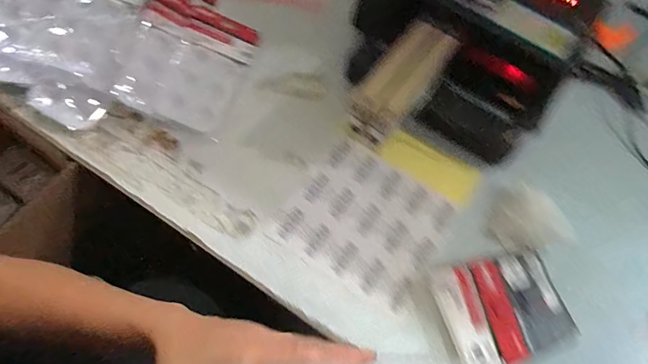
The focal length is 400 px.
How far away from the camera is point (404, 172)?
1.770 feet

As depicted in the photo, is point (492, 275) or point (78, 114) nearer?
point (492, 275)

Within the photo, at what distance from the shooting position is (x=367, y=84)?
0.461 m

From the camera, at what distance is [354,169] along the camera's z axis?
0.534 metres

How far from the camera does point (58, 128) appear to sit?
0.518m

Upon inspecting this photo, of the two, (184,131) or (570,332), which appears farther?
(184,131)

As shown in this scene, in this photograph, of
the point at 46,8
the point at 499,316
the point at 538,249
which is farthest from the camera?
the point at 46,8

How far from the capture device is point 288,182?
20.47 inches

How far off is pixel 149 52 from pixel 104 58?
57mm

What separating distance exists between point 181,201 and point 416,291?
1.021 feet

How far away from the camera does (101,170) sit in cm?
50.4

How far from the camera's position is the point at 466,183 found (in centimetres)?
53.9

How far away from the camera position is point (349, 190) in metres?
0.525

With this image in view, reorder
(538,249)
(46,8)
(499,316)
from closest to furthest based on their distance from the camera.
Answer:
(499,316) < (538,249) < (46,8)

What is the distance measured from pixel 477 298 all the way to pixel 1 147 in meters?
0.966

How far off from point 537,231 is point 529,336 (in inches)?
5.28

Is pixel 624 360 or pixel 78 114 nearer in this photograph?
pixel 624 360

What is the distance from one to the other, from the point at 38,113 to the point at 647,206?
82.5 cm

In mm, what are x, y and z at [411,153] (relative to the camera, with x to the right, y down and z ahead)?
(119, -39, 545)

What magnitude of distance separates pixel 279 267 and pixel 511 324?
0.891 feet

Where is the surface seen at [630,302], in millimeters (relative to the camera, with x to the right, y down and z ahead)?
(369, 146, 482)

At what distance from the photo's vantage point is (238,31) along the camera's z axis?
0.601 meters

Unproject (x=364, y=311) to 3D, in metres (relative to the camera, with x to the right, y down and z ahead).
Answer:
(0.047, 0.152, 0.465)
